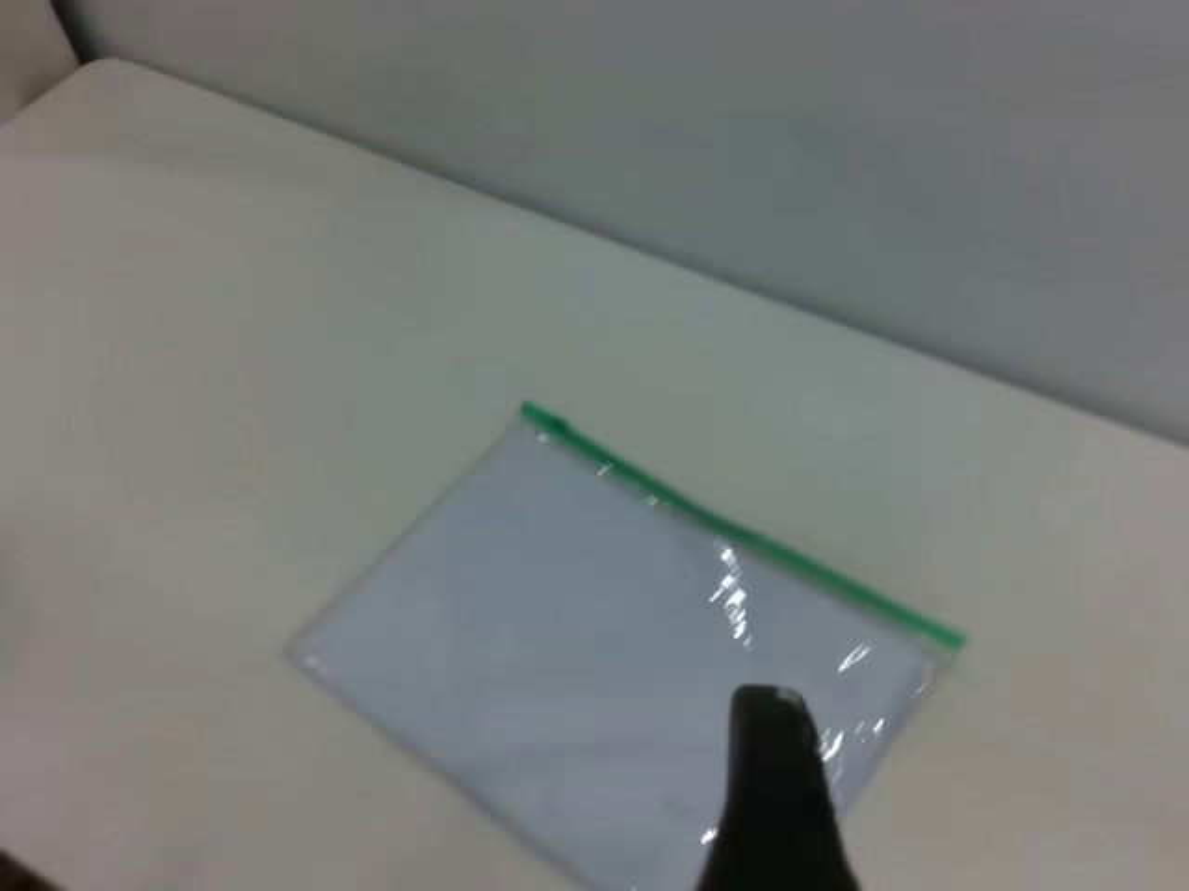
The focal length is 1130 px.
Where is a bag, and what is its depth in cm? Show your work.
Pixel: (558, 633)
Opposite edges: (504, 823), (716, 518)
Apparent size = √((716 - 504)² + (823 - 518)²) = 371 px
True size ≈ 22.6 cm
Depth = focal length × true size / apparent size = 1130 × 22.6 / 371 = 68.8 cm
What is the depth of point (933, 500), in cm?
71.3
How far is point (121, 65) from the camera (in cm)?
101.6
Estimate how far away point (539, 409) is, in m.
0.76
